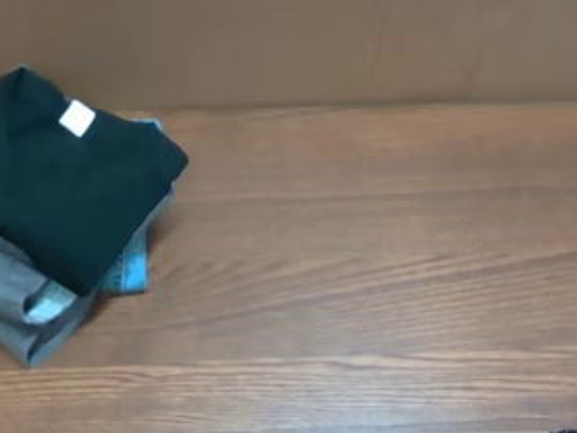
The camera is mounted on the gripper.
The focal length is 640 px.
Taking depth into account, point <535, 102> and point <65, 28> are 64 cm apart.
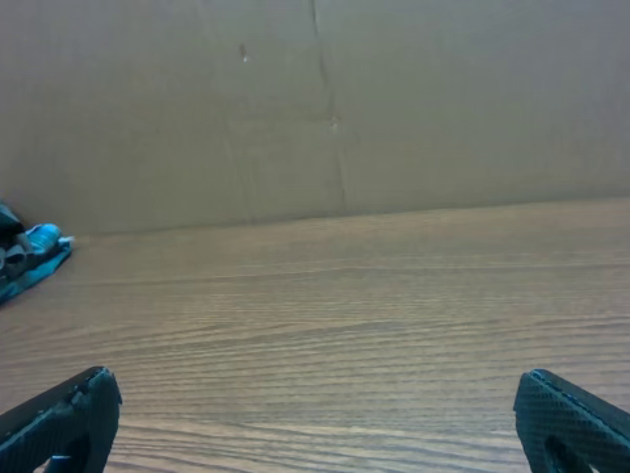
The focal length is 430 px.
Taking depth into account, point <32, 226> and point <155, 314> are 43 cm apart.
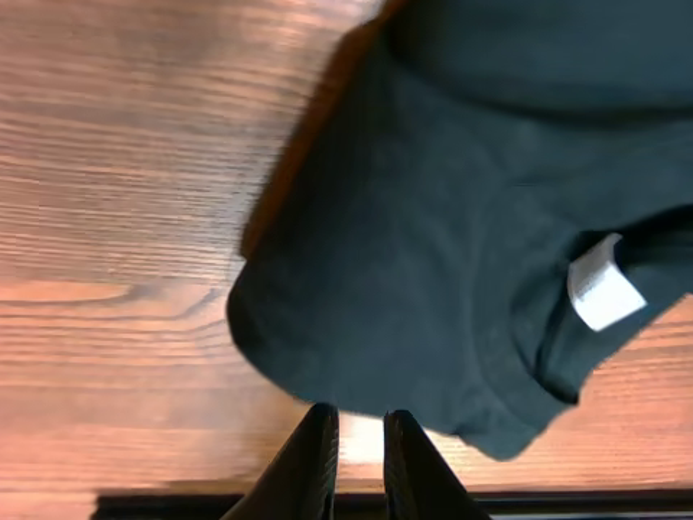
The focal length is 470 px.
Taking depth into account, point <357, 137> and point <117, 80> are 9 cm apart.
